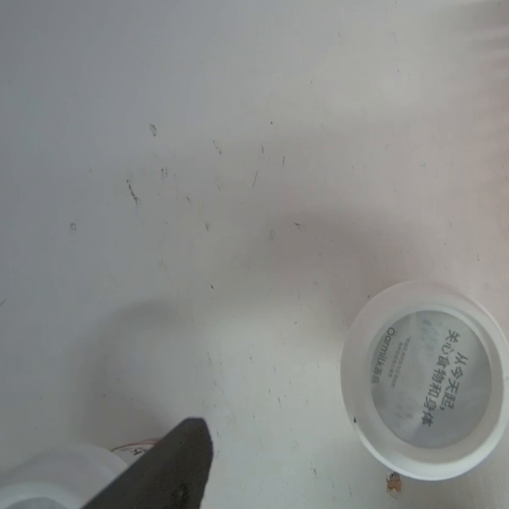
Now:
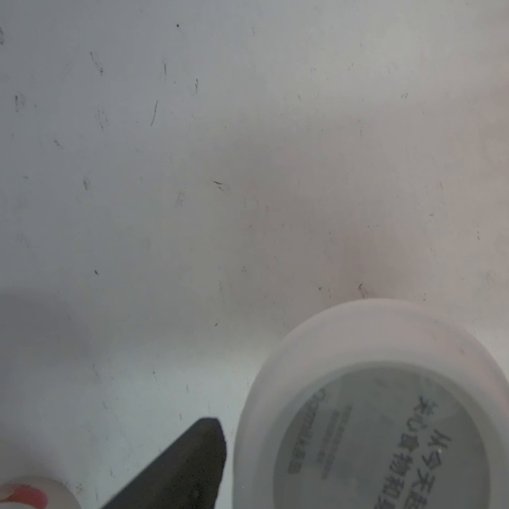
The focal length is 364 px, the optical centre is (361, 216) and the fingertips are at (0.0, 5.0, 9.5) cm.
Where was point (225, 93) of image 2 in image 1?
[303, 165]
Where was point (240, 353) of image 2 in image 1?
[312, 342]
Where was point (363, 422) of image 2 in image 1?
[416, 348]
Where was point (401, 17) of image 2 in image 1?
[419, 115]
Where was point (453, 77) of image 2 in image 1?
[455, 152]
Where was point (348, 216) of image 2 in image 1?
[387, 245]
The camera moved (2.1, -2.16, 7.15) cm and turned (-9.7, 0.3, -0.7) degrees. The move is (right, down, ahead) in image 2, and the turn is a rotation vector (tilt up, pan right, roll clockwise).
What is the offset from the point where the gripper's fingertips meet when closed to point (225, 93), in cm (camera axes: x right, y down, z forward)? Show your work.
Same point in image 1: (303, 165)
Lens distortion: small
With the camera's turn undone = (303, 165) rotated by (9.7, -0.3, 0.7) degrees = (300, 99)
Shift in x = 300 - 225 = 75 px
Pixels from centre = 300 - 361 = -61 px
Depth = (focal length * move right - pixels from centre * move ahead) / shift = (364 * 2.1 - (-61) * 7.15) / 75 = (764.4 - (-436.15)) / 75 = 1200.55 / 75 = 16.0 cm
Right of the camera ~ -6.0 cm
Down from the camera ~ -5.1 cm
From the fingertips = (right, down, depth) - fingertips = (-6.0, -5.1, 16.0) - (0.0, 5.0, 9.5) = (-6.0, -10.1, 6.5) cm
Is that point where the fingertips would close? no
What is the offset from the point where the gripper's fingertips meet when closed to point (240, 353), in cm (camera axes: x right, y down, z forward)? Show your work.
Same point in image 1: (312, 342)
Lens distortion: small
With the camera's turn undone = (312, 342) rotated by (9.7, -0.3, 0.7) degrees = (311, 276)
Shift in y = 276 - 353 = -77 px
Pixels from centre = 276 - 216 = 60 px
Depth = (focal length * move down - pixels from centre * move ahead) / shift = (364 * (-2.16) - 60 * 7.15) / (-77) = (-786.24 - 429) / (-77) = -1215.24 / (-77) = 15.8 cm
Right of the camera ~ -5.3 cm
Down from the camera ~ 5.6 cm
From the fingertips = (right, down, depth) - fingertips = (-5.3, 5.6, 15.8) - (0.0, 5.0, 9.5) = (-5.3, 0.6, 6.3) cm
Is that point where the fingertips would close? no
